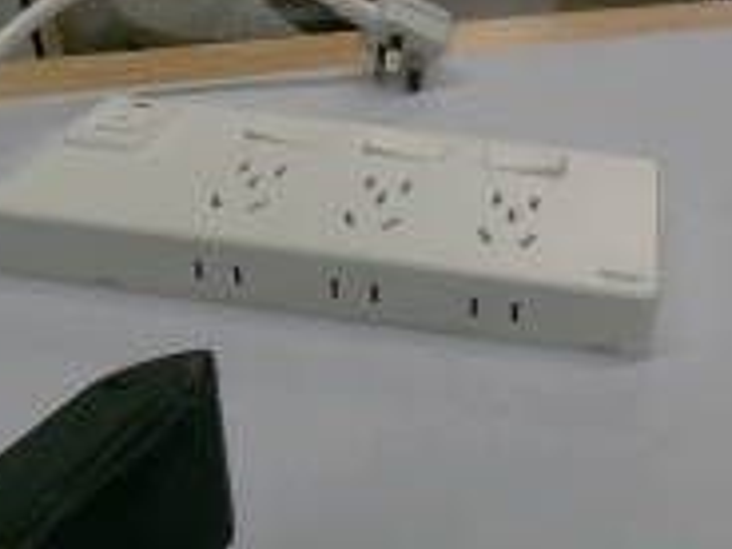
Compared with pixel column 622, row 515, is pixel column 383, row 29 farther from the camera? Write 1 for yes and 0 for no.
1
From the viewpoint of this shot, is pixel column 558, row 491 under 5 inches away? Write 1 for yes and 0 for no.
0
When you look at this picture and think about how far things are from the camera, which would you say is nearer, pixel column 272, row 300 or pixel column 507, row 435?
Pixel column 507, row 435
